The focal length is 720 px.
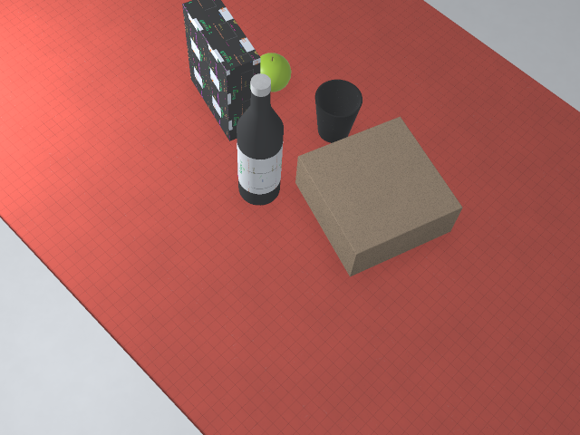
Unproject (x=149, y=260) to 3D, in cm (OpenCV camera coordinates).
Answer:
(-24.2, 7.4, 125.2)

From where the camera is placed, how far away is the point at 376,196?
1230 mm

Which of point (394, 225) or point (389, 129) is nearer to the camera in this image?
point (394, 225)

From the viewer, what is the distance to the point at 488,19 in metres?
2.664

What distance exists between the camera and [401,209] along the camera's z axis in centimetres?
121.9

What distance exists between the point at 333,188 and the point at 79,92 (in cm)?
55.2

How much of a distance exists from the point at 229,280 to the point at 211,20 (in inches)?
17.66

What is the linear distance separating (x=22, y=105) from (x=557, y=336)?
3.497 ft

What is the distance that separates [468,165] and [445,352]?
15.03 inches

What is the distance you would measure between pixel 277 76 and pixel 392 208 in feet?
1.192

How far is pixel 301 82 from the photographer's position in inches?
57.30

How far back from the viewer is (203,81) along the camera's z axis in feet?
4.472

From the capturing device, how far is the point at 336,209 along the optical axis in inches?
47.78

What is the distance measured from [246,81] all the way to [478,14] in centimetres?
170.1

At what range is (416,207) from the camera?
4.013 feet

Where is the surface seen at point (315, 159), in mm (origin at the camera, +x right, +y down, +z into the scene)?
(45, -100, 1260)

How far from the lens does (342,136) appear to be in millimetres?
1366

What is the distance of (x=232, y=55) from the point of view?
3.991 feet

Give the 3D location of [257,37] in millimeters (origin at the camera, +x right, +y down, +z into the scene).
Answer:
(-67, -374, 1508)
